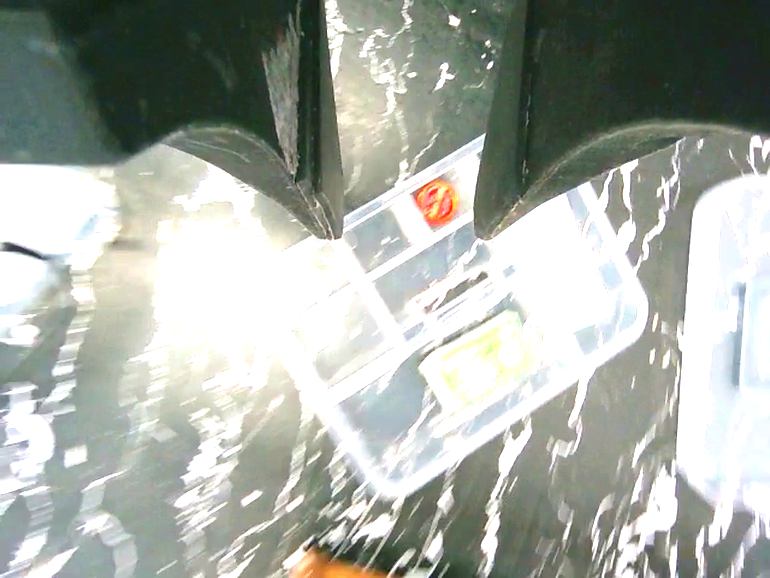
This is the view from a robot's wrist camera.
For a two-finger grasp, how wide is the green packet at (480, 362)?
Approx. 1.5 inches.
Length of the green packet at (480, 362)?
Approx. 2.5 inches.
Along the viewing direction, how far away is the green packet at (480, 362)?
Approx. 11.0 inches.
